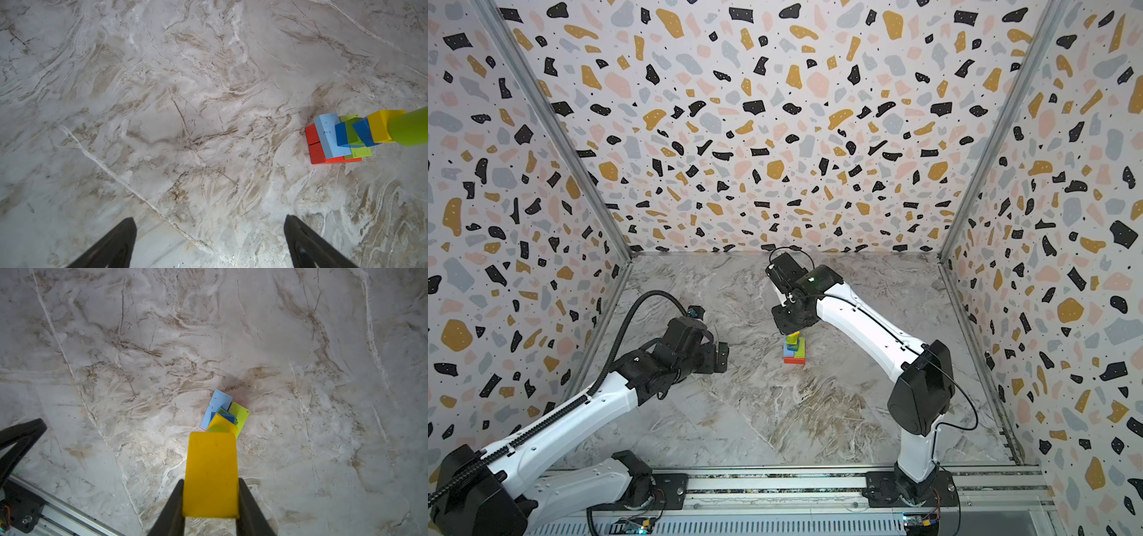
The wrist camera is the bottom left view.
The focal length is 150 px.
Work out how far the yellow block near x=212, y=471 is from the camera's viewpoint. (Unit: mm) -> 83 mm
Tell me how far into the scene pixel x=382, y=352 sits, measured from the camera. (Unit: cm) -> 25.3 cm
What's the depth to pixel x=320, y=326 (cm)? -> 25.4 cm
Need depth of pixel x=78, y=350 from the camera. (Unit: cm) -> 27.6 cm
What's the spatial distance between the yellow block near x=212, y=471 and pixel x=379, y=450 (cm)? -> 35.2 cm
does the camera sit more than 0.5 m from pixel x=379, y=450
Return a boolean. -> false
